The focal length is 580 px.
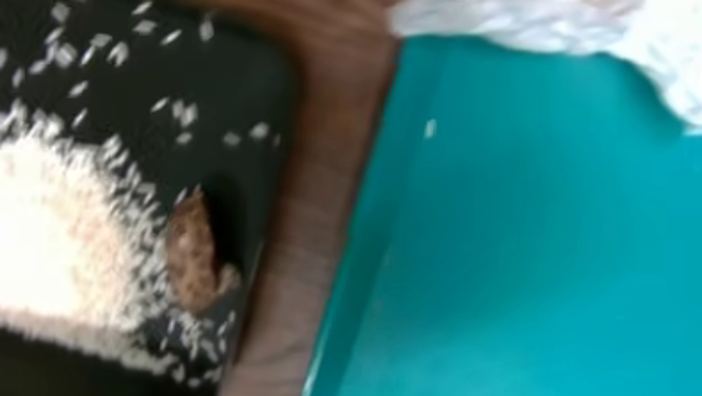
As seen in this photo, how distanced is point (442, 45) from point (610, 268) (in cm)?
11.1

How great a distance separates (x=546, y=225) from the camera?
22.7 centimetres

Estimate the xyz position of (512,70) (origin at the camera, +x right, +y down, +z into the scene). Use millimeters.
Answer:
(61, -48, 215)

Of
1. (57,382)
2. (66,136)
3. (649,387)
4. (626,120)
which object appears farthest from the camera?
(57,382)

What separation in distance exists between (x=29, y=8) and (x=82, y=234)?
3.86 inches

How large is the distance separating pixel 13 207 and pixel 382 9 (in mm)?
192

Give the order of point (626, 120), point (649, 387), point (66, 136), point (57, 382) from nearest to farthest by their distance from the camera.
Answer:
1. point (626, 120)
2. point (649, 387)
3. point (66, 136)
4. point (57, 382)

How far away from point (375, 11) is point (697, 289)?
0.552 feet

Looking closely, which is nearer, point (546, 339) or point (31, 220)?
point (546, 339)

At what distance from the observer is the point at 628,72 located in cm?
20.6

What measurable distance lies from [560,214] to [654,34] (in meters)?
0.076

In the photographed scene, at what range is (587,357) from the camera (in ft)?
0.779

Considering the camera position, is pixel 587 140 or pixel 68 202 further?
pixel 68 202

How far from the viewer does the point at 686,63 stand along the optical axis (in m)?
0.178

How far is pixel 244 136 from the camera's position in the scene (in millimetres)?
244

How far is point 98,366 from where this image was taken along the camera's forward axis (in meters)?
0.292

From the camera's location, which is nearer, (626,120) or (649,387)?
(626,120)

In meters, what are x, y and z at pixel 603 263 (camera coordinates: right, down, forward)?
(0.102, 0.026, 0.226)

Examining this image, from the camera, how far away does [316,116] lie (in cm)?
23.8

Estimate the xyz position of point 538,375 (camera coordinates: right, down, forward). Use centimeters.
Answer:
(8.2, 7.7, 24.5)

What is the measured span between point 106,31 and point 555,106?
182 mm

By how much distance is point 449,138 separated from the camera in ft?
0.745

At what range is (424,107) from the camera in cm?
22.5
